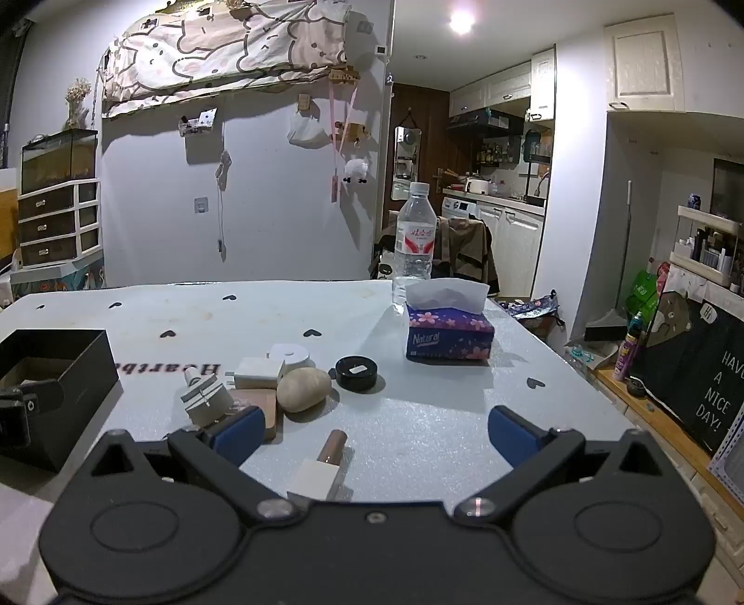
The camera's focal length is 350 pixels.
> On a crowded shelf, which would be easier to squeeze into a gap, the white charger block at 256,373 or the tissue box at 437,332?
the white charger block
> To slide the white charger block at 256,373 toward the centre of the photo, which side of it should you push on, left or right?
left
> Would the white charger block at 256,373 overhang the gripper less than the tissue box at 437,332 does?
yes
